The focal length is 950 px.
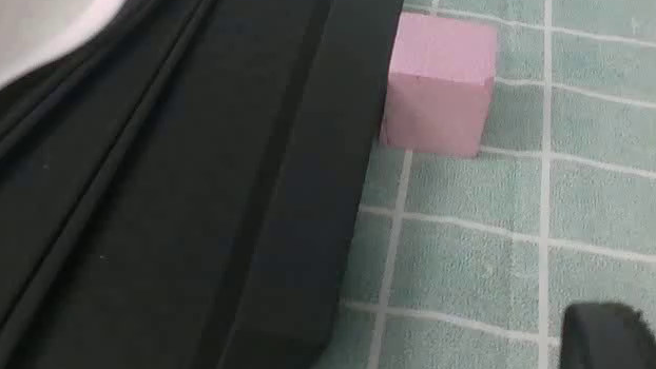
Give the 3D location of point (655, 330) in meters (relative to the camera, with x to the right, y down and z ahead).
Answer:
(0.098, 0.044, 0.290)

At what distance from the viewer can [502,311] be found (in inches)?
11.48

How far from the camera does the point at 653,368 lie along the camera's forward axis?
96 mm

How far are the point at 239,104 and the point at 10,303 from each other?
0.111 meters

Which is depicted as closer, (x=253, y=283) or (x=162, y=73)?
(x=253, y=283)

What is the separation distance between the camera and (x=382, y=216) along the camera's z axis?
1.039 ft

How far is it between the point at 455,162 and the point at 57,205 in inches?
5.34

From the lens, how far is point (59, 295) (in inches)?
11.15

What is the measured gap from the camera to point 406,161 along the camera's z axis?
0.337 m

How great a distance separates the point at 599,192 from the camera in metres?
0.330

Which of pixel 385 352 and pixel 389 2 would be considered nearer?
pixel 385 352

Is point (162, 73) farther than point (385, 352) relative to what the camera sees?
Yes

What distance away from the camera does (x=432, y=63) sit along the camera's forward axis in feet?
1.059

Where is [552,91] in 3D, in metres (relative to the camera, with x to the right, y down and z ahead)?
(0.086, -0.036, 0.368)

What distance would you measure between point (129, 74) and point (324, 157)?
102mm

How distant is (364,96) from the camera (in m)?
0.315

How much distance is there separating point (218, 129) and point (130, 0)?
8.7 centimetres

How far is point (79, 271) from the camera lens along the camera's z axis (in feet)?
0.949

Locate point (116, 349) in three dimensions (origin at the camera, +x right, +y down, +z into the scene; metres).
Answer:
(-0.059, 0.046, 0.271)

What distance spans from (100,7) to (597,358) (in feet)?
1.006

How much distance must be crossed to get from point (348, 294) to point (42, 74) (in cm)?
14.7
